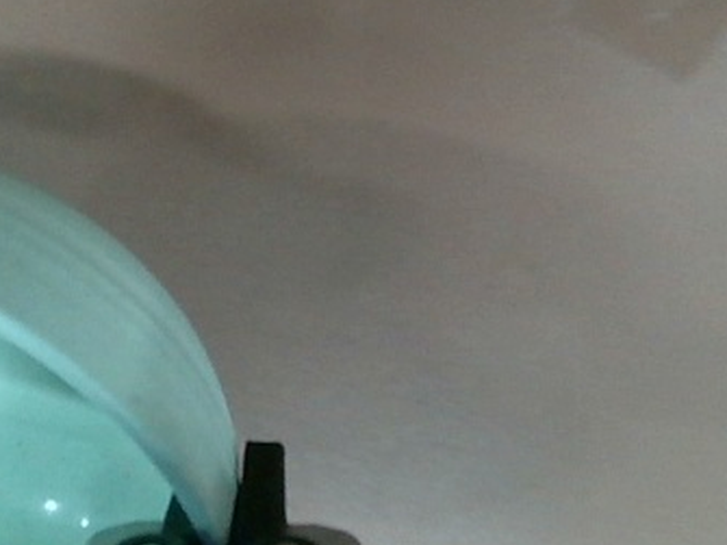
**Question:** Does pixel (374, 155) lie beyond 10 centimeters of the camera?
**Answer:** yes

**Question:** In terms of distance from the camera, by what margin does pixel (630, 372) exceed pixel (48, 205) in centimeters? Number only.
**Answer:** 9.2

**Question:** How far from the camera would you say pixel (259, 446) is in centimeters? Number only.
**Answer:** 15.7

**Question:** Is pixel (649, 378) farther from the camera than pixel (83, 77), or is it the other way around?
**Answer:** pixel (649, 378)

